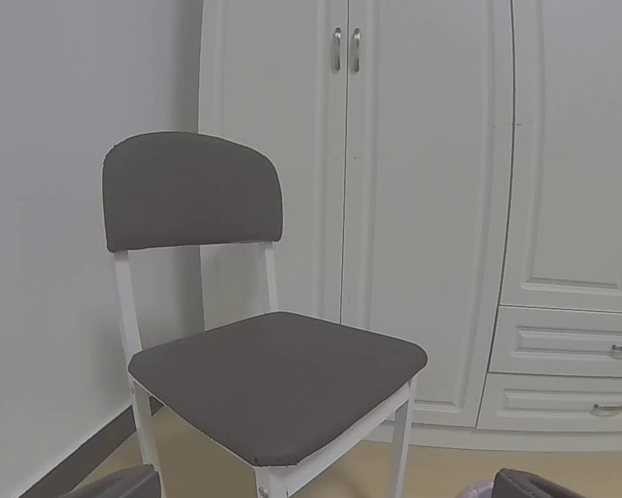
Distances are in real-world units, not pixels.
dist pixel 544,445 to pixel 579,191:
28.3 inches
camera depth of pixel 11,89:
24.2 inches
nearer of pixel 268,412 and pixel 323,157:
Pixel 268,412
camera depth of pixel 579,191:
30.3 inches
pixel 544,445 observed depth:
33.9 inches
